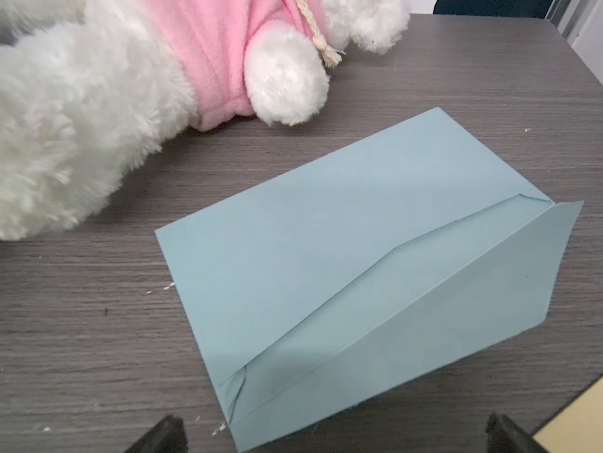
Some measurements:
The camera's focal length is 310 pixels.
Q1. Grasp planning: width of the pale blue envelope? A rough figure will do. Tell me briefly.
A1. The pale blue envelope: about 5 inches.

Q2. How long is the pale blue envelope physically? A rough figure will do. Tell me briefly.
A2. Somewhere around 9 inches.

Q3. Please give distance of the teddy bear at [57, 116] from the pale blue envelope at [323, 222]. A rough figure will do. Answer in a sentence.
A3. It's about 5 inches.

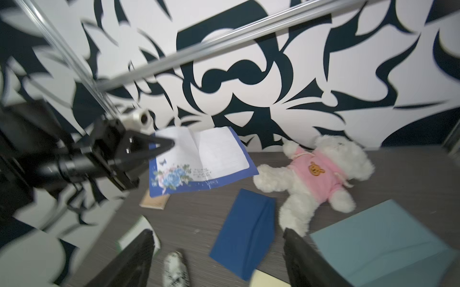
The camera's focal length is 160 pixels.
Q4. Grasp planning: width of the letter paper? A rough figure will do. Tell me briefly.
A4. The letter paper: about 6 inches.

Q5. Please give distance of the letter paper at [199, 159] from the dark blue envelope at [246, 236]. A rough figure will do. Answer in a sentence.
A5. It's about 12 inches.

